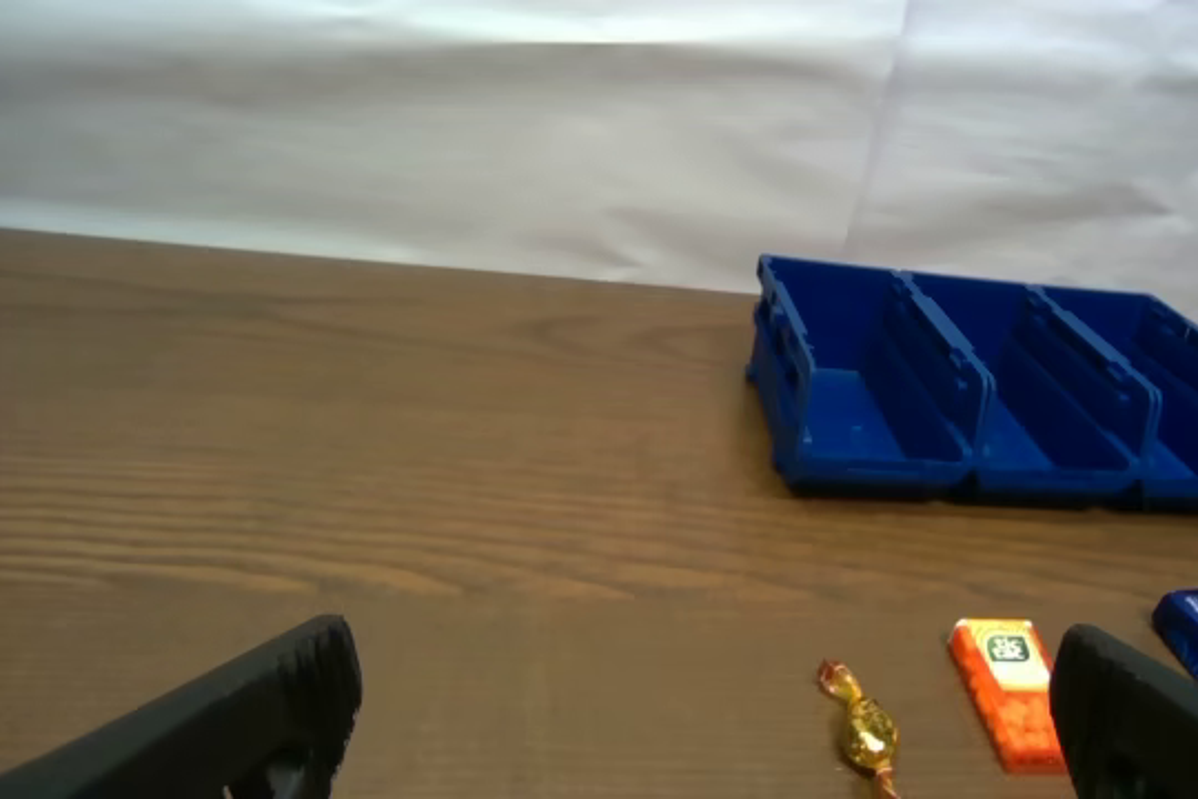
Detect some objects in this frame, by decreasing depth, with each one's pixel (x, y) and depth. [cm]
1. blue box: [861, 382]; 50.4 cm
2. blue box: [1068, 416]; 44.4 cm
3. orange box: [1003, 666]; 29.9 cm
4. gold wrapped candy: [868, 737]; 26.7 cm

